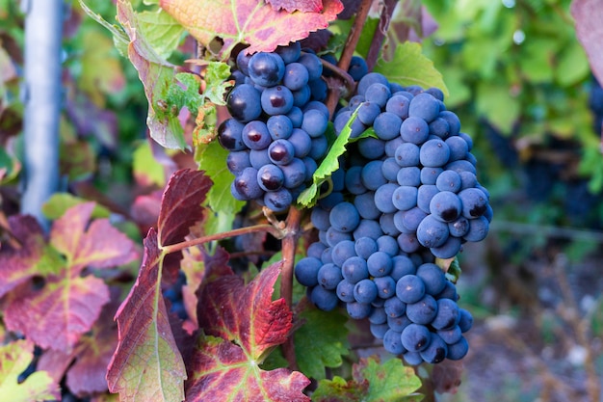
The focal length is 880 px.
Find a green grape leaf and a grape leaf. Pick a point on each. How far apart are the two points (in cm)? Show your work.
Green grape leaf: pixel (327, 165), depth ≈ 37.1 cm
Grape leaf: pixel (242, 340), depth ≈ 40.3 cm
Gap across the image ≈ 8.8 cm
Depth gap = 40.3 - 37.1 = 3.2 cm
Distance = sqrt(gap across the image^2 + depth gap^2) = sqrt(8.8^2 + 3.2^2) = 9.4 cm
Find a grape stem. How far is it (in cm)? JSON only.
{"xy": [288, 275], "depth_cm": 41.2}
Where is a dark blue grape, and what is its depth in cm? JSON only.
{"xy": [245, 103], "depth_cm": 38.3}
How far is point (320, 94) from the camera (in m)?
0.41
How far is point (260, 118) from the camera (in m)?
0.39
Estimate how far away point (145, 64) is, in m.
0.39
